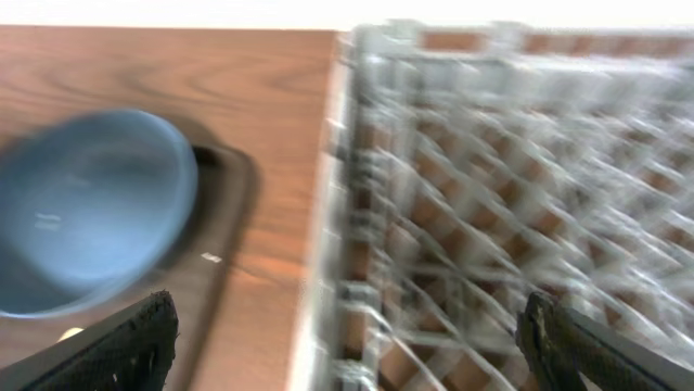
- Along the viewing direction, how far away is the point at (552, 336) (cm)? Number only.
= 7.9
- ok so the point at (191, 365) and the point at (210, 213), which one is further away from the camera in this shot
= point at (210, 213)
- What's the distance to the rack at (489, 163) from the camera position (cm)? Number only.
= 34.6
- Estimate the distance from the camera to the point at (604, 250). Measure in cm. Number only.
= 29.4
- What's the z-distance of the point at (280, 263) from the camera (cm)? Number only.
= 31.9
